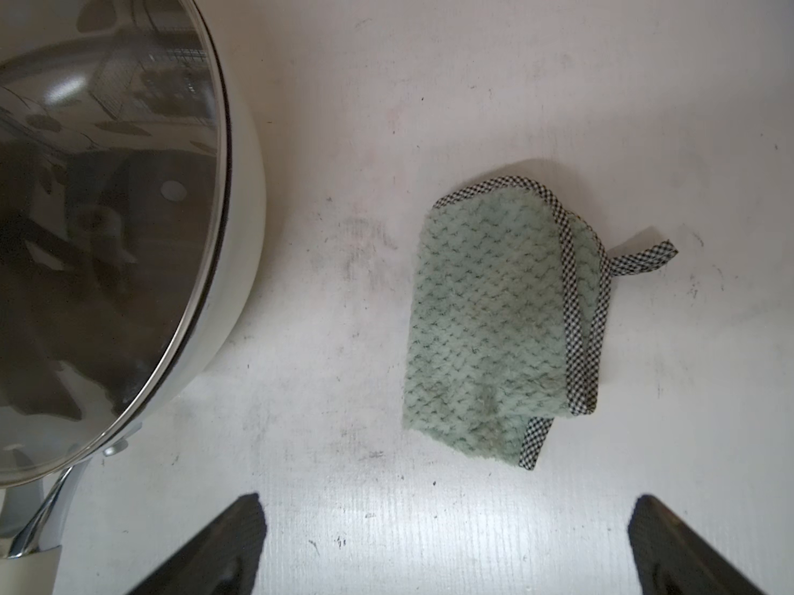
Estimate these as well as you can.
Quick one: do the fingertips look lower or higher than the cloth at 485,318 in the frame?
Lower
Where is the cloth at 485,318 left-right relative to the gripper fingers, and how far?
2.3 centimeters to the right
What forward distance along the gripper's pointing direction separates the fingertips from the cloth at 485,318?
Approximately 12.5 centimeters
